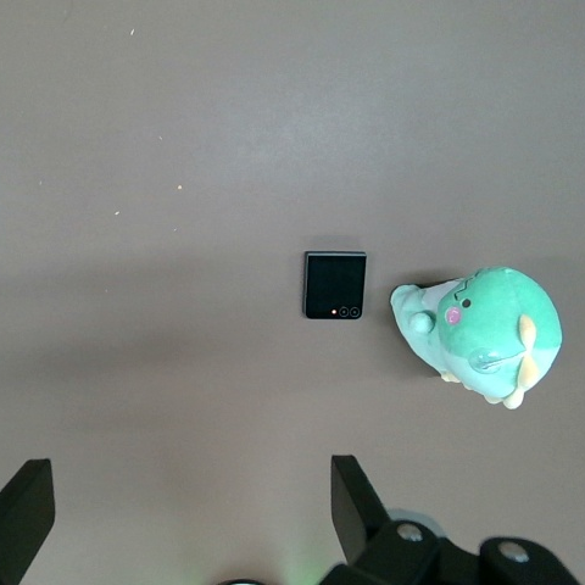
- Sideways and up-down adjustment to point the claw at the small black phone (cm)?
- 15.3 centimetres to the right, then 2.4 centimetres up
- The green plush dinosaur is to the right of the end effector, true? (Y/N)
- Y
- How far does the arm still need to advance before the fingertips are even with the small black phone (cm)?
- 41.7 centimetres
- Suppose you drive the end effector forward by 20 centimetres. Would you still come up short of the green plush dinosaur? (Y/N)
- Y
